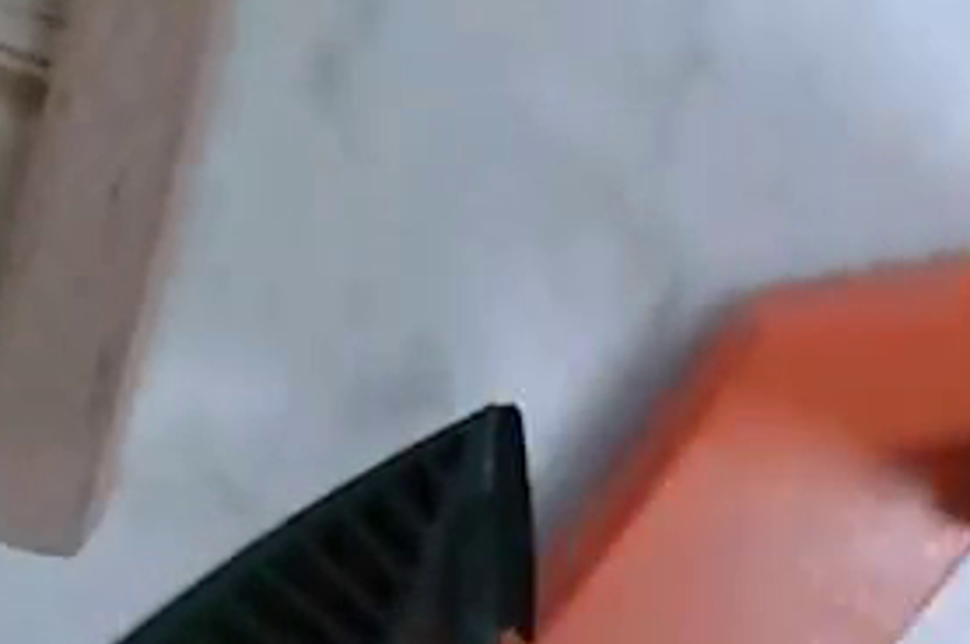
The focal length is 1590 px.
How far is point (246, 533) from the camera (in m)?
0.130
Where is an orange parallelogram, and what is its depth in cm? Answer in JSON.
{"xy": [831, 554], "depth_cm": 12.2}
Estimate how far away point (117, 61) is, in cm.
11.7
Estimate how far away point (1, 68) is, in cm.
11.9
